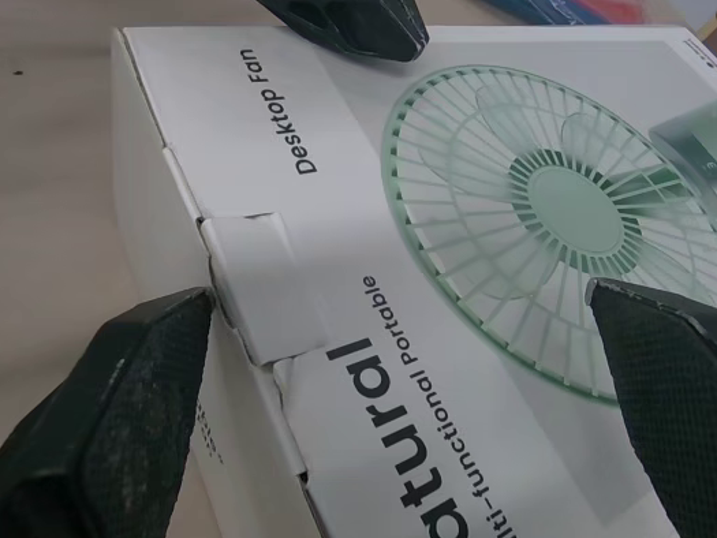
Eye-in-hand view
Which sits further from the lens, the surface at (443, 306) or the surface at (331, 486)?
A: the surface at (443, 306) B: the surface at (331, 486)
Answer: A
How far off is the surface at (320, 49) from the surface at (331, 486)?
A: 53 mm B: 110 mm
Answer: B
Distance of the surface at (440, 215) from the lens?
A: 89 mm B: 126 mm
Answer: B
